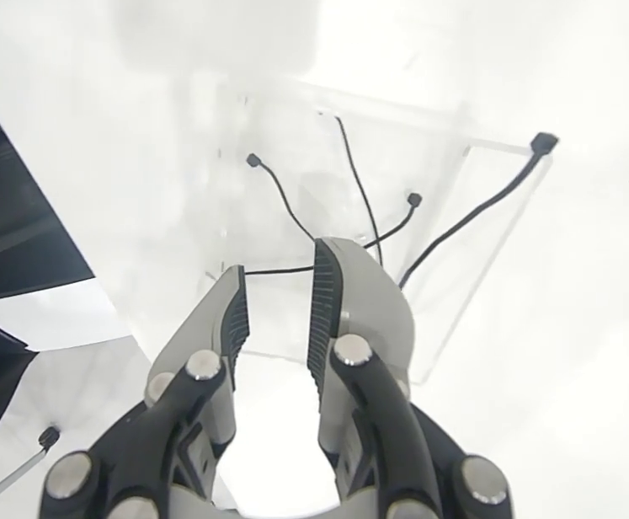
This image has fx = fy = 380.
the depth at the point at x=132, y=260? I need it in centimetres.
Estimated at 16.7 centimetres.
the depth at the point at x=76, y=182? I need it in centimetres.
Estimated at 14.7 centimetres.
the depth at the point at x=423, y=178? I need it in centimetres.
Estimated at 15.5 centimetres.
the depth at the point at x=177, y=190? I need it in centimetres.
Estimated at 15.2 centimetres.
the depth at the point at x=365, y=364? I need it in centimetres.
Estimated at 8.6 centimetres.
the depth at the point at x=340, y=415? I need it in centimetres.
Estimated at 8.4 centimetres.
